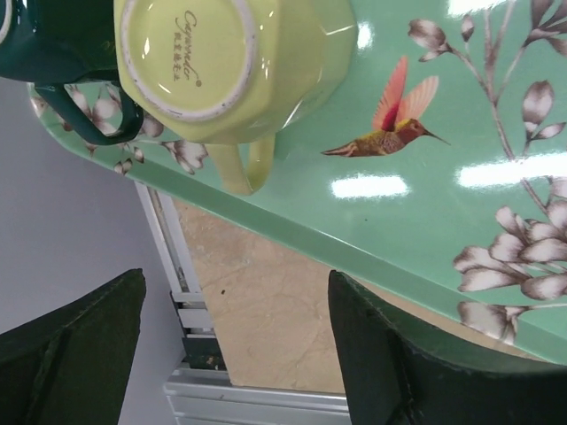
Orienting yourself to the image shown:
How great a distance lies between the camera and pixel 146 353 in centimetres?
33.4

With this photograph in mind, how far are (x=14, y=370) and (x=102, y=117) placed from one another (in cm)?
23.3

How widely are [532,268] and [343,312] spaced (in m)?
0.169

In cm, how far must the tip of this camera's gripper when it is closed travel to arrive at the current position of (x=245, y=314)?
17.2

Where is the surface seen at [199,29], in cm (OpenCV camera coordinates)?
(-2.6, -5.6, 11.5)

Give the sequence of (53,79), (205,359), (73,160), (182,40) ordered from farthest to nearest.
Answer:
(205,359)
(73,160)
(53,79)
(182,40)

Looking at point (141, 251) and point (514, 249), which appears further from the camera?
point (141, 251)

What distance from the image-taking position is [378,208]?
242mm

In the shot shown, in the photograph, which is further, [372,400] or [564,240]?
[564,240]

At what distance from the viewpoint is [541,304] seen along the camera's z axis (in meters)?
0.241

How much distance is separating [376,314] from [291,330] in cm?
21.8

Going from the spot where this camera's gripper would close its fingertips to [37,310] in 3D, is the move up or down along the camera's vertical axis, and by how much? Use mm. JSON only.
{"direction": "down", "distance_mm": 39}

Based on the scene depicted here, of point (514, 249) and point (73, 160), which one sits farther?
point (73, 160)

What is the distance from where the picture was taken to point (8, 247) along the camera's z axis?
0.224m

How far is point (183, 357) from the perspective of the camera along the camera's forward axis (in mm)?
376

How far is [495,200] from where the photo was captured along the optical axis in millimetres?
223

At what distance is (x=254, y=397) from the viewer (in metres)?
0.340

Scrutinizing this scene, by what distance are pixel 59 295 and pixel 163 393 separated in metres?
0.159

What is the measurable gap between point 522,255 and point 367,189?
0.097 m

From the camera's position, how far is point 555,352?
0.792ft

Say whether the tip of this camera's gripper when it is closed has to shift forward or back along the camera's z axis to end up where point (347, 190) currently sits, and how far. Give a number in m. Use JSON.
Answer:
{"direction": "forward", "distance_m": 0.095}

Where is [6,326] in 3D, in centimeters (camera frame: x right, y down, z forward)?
(-17.0, 7.0, 21.9)

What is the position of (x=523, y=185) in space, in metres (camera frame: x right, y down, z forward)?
(0.130, -0.015, 0.216)

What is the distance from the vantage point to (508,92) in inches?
7.89

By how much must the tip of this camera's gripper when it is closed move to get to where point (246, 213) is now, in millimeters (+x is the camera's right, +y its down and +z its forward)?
(-7, -25, 115)

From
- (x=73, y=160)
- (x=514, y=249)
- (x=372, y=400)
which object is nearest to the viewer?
(x=372, y=400)

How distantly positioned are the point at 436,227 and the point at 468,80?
0.278 feet
